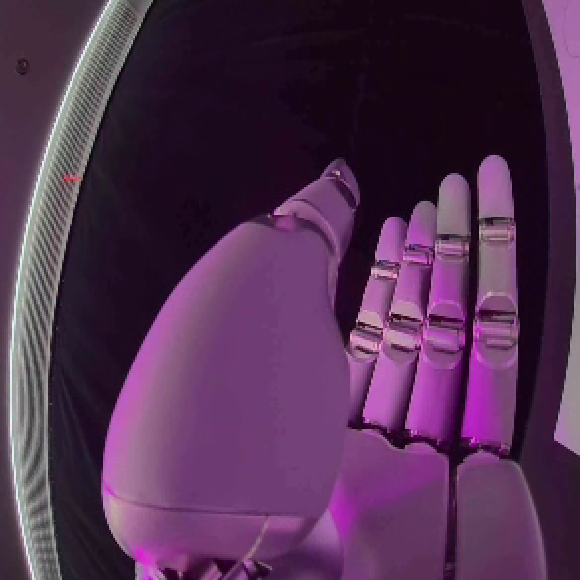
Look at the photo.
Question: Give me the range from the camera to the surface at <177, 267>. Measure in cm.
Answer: approx. 73 centimeters

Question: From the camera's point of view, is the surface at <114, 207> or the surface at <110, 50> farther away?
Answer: the surface at <110, 50>

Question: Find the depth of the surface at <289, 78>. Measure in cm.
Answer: approx. 69 centimeters

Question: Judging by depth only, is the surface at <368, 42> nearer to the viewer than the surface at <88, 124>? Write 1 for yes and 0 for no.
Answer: 1

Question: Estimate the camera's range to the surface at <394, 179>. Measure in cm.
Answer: approx. 55 centimeters

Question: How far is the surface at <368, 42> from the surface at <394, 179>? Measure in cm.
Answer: approx. 37 centimeters

